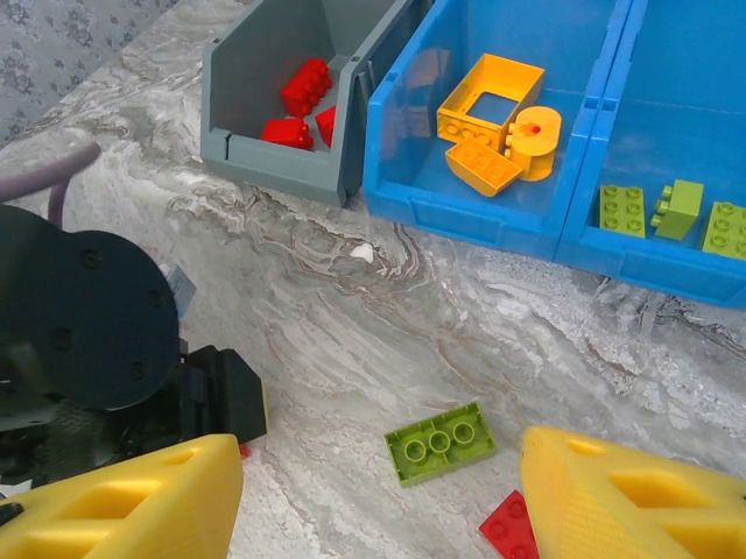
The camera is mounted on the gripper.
Is the lime green lego at 451,439 beyond where the jaws end up after a 30 centimeters advance along their pointing direction? no
The lime green lego at 451,439: left or right of the hand? Reply in plain English. To center on the lime green lego at 451,439, the arm must translate right.
In this wrist-cam shot, is the blue container at 568,37 right of the fingers? yes
Guess how far the blue container at 568,37 is from the lens. I need it in centimeters. Reply in plain English. Looking through the camera, the blue container at 568,37 is about 41.1 centimeters away.
